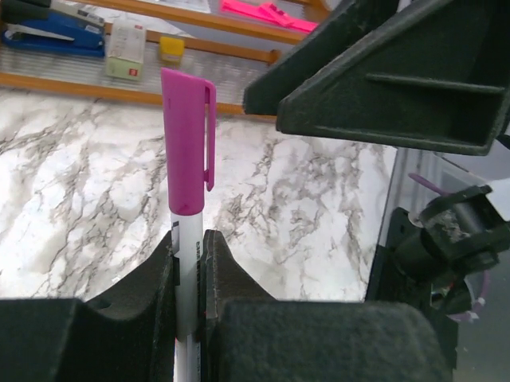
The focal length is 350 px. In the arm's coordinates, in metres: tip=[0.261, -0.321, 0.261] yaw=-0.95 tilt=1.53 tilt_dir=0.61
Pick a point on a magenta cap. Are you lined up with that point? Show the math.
Magenta cap: at (189, 91)
Going straight down, the gripper lands at: (140, 361)
Offset right in the image ≈ -0.017 m, after correcting for the viewing angle (in raw pixels, the point is right of the landing spot)
Offset up in the image ≈ 0.000 m
Image right, in the arm's axes = (cos(yaw), sin(yaw)) = (cos(-0.95), sin(-0.95)) = (0.582, -0.813)
Image up, in the arm's axes = (-sin(yaw), cos(yaw)) = (0.813, 0.582)
Move = offset right × image right + offset up × image up = -0.017 × (0.582, -0.813) + 0.000 × (0.813, 0.582) = (-0.010, 0.014) m
Goal = tip + move = (0.261, -0.321) + (-0.010, 0.014) = (0.251, -0.307) m
Length of the move = √((-0.010)² + 0.014²) = 0.017 m
Lined up (within 0.02 m)? 0.017 < 0.02, so yes
